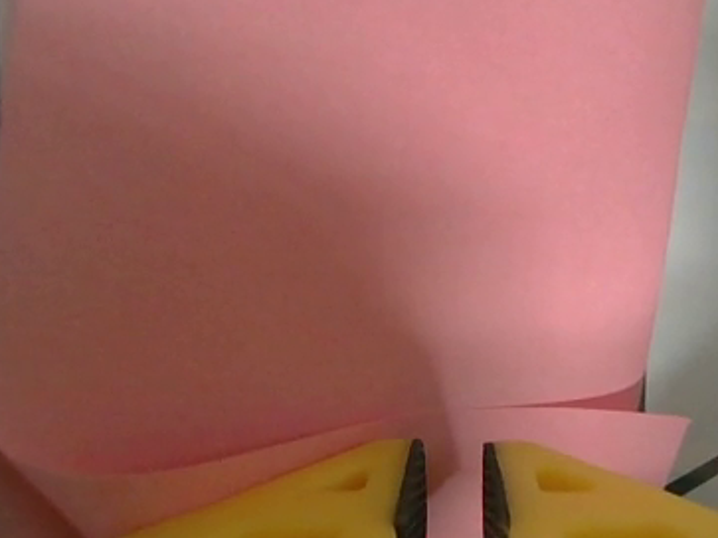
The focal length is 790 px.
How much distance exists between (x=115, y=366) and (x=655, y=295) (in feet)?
0.302

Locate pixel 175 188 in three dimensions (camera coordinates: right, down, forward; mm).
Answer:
(-18, -8, 79)

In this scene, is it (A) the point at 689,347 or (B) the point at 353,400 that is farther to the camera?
(A) the point at 689,347

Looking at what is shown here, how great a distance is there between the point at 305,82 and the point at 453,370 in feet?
0.140

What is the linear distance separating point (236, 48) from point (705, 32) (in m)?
0.095

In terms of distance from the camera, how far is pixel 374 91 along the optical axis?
9.2 centimetres

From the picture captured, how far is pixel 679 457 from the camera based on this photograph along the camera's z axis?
0.475 feet

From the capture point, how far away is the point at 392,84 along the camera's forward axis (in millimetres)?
93

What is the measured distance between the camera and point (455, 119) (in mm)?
100

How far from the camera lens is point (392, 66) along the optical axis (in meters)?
0.093

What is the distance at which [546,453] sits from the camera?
8.6 cm

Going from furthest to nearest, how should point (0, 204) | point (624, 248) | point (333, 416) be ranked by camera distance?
point (624, 248) → point (333, 416) → point (0, 204)

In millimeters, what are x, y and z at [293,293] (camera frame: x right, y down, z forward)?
(-7, 3, 89)

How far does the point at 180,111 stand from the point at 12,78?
0.050ft

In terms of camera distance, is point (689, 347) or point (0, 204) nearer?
point (0, 204)

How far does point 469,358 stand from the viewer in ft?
0.348

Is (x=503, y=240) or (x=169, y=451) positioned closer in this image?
(x=169, y=451)

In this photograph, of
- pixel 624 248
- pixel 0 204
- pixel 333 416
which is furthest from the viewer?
pixel 624 248

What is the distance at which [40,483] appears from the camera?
0.249 feet

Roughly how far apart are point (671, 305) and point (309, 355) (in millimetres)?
77

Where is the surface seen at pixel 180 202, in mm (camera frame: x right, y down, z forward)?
(-18, -7, 80)

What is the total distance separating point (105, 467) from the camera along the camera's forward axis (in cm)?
7.9

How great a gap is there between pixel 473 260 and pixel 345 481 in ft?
0.117
